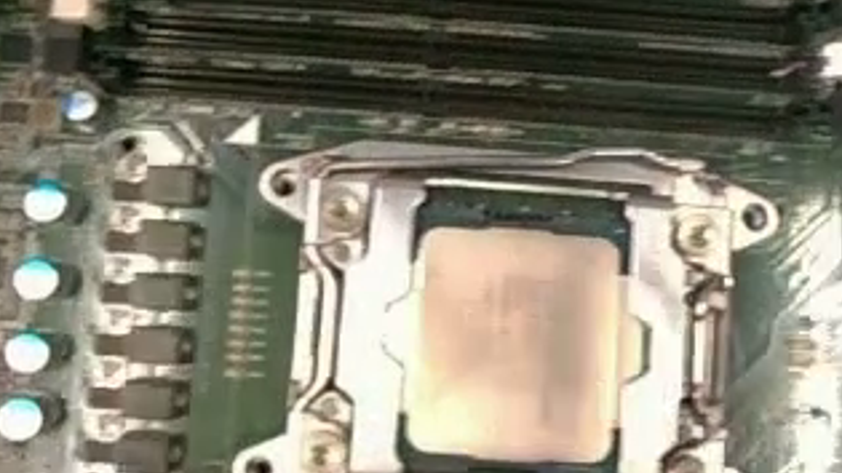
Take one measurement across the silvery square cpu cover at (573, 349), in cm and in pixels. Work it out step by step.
Physical size ≈ 8.3 cm
Endpoints: (294, 340), (726, 354)
Size in the image = sqrt((726 - 294)^2 + (354 - 340)^2) = 432 px
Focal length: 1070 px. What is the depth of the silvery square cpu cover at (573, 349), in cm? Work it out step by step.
Distance from the camera = focal length * physical size / size in the image = 1070 * 8.3 / 432 = 20.6 cm
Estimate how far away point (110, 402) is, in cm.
20.4
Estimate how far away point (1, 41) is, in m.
0.215
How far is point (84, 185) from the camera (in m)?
0.211
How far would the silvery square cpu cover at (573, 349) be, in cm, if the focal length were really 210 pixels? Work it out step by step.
Distance from the camera = focal length * physical size / size in the image = 210 * 8.3 / 432 = 4.0 cm
